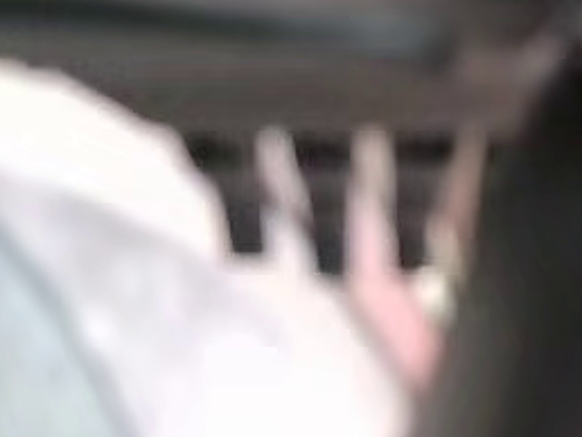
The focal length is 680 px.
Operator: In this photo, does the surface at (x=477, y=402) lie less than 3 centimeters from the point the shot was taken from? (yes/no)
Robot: No.
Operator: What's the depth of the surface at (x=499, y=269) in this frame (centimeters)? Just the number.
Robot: 5.8
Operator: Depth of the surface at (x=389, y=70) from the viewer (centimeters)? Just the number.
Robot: 5.9
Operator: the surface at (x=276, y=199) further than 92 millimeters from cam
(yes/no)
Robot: Yes.
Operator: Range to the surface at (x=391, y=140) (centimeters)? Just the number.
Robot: 10.3
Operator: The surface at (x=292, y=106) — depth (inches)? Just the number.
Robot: 2.8
